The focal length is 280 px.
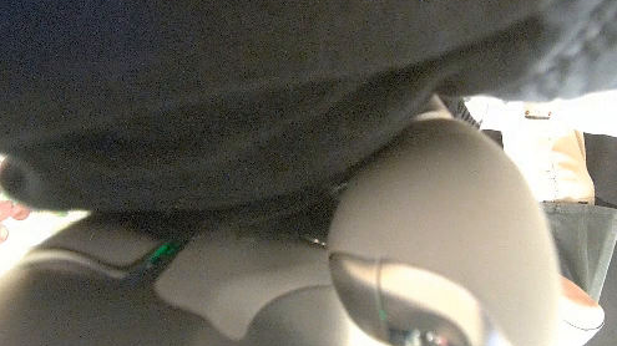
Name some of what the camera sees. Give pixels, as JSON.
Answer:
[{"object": "dark fabric", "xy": [289, 44]}]

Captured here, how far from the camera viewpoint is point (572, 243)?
1.075 m

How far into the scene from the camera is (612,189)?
3.869 ft

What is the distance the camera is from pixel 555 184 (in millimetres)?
1032

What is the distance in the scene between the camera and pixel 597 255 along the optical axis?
101.8cm

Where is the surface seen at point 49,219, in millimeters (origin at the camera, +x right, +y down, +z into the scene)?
(-410, 68, 487)

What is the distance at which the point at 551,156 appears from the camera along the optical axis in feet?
3.391

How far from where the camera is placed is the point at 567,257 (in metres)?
1.109

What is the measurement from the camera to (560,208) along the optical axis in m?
1.057

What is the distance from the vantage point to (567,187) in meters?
1.014
